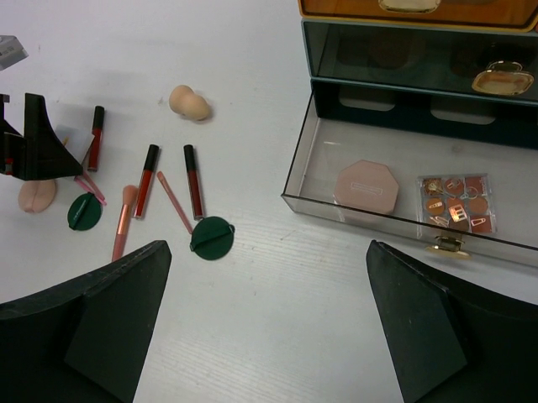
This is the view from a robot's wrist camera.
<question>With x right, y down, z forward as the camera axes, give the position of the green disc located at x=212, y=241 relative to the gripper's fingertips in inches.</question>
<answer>-2.5, 1.1, 9.7</answer>
